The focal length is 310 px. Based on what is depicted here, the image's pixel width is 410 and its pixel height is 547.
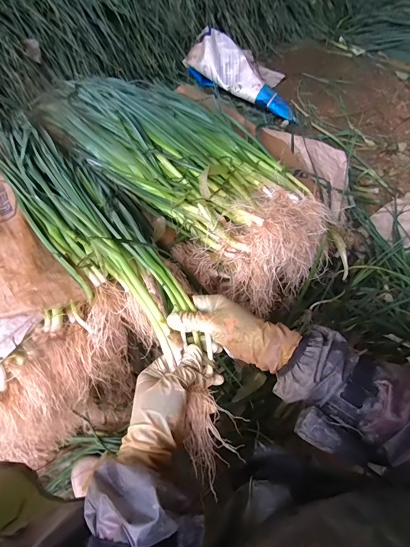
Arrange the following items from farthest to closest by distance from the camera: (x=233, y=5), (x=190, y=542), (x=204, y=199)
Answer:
(x=233, y=5) → (x=204, y=199) → (x=190, y=542)

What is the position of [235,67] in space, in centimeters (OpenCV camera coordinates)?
(13.6, -90.5, 138.1)

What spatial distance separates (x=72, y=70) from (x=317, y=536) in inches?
58.23

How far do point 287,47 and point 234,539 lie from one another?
7.404ft

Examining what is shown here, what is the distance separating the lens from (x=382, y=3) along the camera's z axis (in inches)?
78.95

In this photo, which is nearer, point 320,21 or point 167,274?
point 167,274

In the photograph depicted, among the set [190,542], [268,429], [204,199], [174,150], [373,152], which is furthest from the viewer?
[373,152]

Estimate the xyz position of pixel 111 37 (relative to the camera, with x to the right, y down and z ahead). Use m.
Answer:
(-0.354, -0.895, 1.194)

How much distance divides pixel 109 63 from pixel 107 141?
852 mm

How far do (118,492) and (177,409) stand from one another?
0.085 meters

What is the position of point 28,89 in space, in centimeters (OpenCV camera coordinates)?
(-63.9, -66.4, 113.9)

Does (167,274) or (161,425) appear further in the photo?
(167,274)

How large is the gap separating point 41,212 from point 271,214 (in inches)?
16.03

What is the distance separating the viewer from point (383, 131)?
1454 millimetres

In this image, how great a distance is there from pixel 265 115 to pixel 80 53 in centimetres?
77.1

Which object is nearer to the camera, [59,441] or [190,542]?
[190,542]

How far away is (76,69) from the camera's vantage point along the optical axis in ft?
3.932

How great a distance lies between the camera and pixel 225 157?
24.32 inches

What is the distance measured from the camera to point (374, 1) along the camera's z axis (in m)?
2.054

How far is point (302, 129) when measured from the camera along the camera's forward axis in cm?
135.5

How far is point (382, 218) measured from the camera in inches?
43.39

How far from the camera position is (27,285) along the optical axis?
0.489 m

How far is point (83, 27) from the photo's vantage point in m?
1.133
